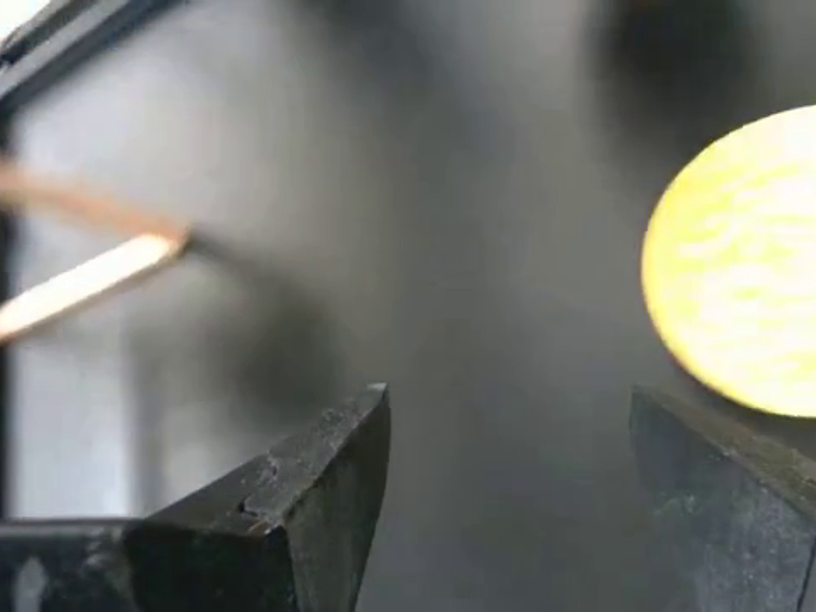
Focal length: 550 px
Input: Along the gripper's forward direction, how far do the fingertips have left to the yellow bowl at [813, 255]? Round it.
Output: 0.15 m
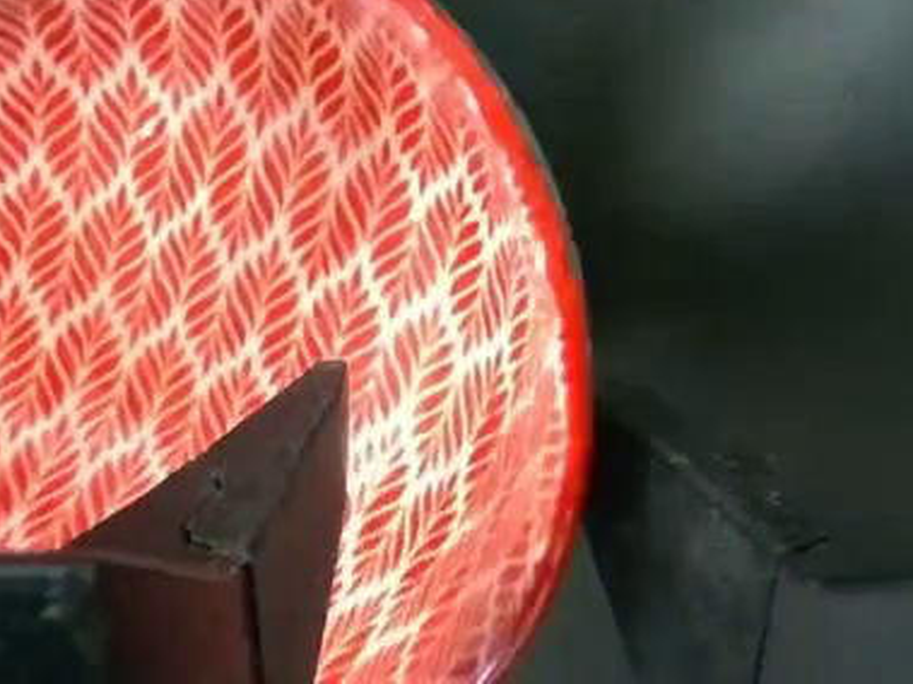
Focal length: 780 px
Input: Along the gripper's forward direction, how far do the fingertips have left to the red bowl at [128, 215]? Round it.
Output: 0.03 m
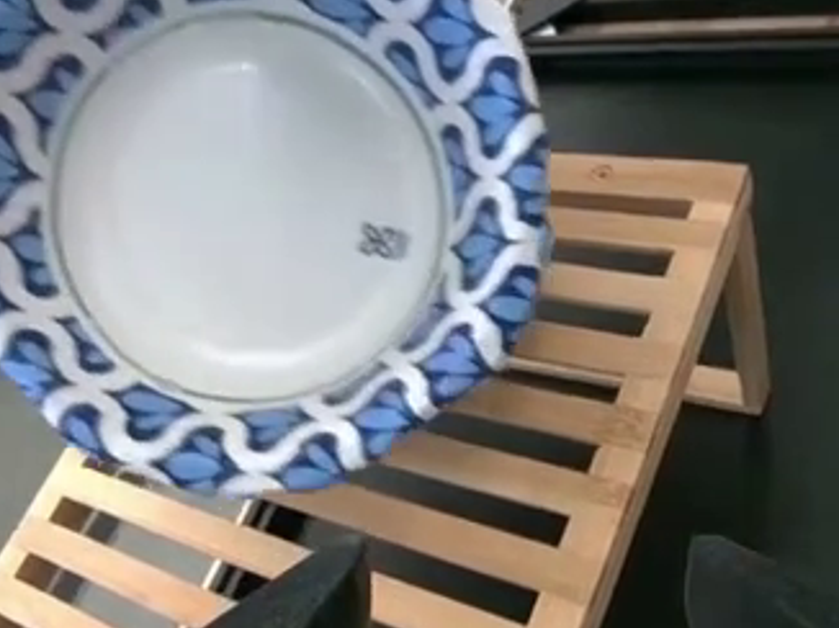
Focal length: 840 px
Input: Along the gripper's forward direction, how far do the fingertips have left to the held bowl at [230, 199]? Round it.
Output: 0.20 m
